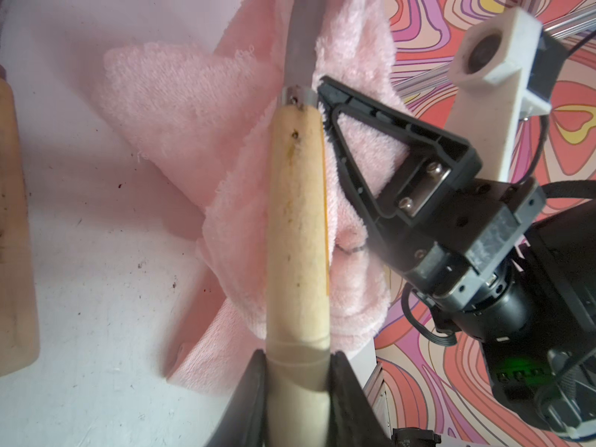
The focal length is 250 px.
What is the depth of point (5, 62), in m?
0.136
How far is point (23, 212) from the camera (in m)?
0.120
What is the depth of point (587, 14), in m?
0.572
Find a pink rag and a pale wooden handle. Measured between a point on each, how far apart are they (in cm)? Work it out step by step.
Pink rag: pixel (189, 104), depth ≈ 13.6 cm
Pale wooden handle: pixel (297, 288), depth ≈ 7.8 cm
Difference in the image plane ≈ 9.8 cm
Depth difference = 13.6 - 7.8 = 5.8 cm
Total distance = √(difference in the image plane² + depth difference²) = √(9.8² + 5.8²) = 11.4 cm
